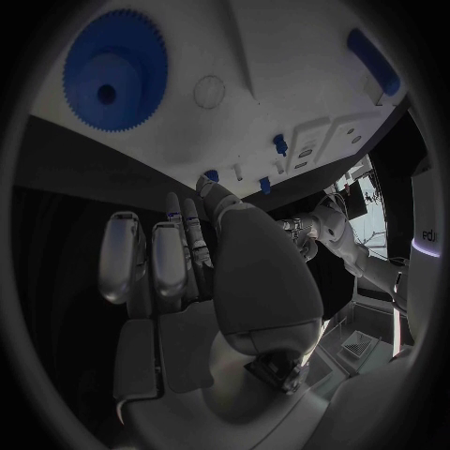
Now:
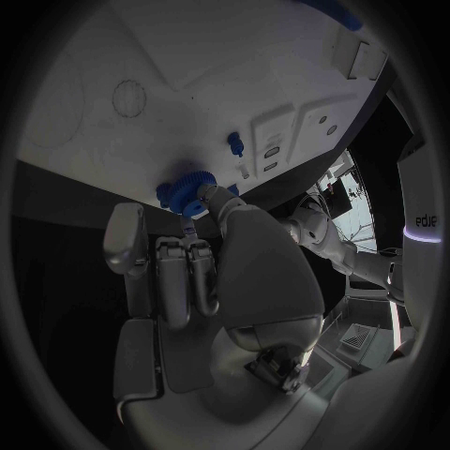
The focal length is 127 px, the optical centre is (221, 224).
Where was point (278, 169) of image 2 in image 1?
[306, 167]
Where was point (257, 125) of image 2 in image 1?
[300, 131]
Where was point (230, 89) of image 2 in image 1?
[287, 102]
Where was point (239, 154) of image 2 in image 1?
[283, 153]
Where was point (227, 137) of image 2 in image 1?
[273, 138]
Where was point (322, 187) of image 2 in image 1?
[339, 187]
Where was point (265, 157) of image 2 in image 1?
[299, 156]
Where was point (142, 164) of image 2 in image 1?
[199, 151]
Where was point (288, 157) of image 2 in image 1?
[316, 159]
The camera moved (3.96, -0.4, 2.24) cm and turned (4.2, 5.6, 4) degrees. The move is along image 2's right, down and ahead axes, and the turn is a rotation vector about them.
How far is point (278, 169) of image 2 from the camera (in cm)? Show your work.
Match in image 1: (306, 167)
Lens distortion: too large to triangulate
Depth ≈ 23.4 cm
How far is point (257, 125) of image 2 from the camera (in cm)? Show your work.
Match in image 1: (300, 131)
Lens distortion: too large to triangulate
Depth ≈ 11.5 cm
